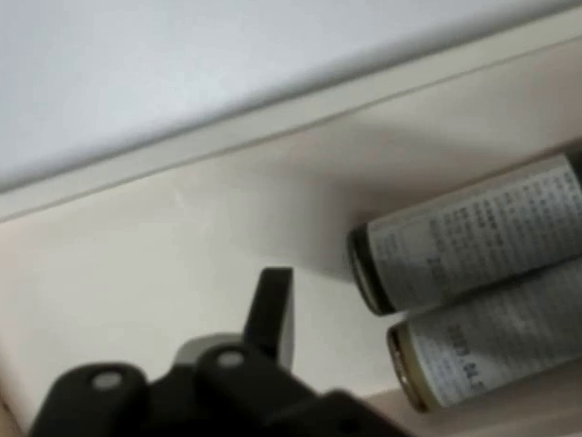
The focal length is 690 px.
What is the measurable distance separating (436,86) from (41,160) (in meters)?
0.110

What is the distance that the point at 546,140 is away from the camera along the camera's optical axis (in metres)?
0.168

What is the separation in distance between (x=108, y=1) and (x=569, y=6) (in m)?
0.115

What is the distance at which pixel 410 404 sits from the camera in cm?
18.7

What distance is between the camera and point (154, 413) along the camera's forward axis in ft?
0.366

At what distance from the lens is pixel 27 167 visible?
0.201 meters

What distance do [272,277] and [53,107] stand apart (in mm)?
86

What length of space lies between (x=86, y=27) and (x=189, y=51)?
28mm

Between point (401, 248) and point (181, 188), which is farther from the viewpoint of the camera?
point (181, 188)

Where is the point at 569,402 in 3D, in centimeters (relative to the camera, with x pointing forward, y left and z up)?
(16.4, -6.8, -4.5)

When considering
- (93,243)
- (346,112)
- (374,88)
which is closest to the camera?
(374,88)

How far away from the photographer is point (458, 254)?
160 mm

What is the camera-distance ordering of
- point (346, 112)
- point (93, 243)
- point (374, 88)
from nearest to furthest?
point (374, 88) < point (346, 112) < point (93, 243)

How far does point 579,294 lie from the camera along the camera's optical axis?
0.522ft

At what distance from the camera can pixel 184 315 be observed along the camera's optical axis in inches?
7.95

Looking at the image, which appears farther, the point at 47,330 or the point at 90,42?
the point at 47,330

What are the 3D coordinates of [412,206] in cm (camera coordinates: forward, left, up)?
(17.2, -3.1, 0.3)

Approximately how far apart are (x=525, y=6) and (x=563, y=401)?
0.317 feet

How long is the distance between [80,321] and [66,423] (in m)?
0.114

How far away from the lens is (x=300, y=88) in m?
0.179

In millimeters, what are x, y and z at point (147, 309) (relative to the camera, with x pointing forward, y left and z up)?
(204, 41, -26)

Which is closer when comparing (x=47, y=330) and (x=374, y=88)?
(x=374, y=88)

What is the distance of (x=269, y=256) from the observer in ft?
0.630
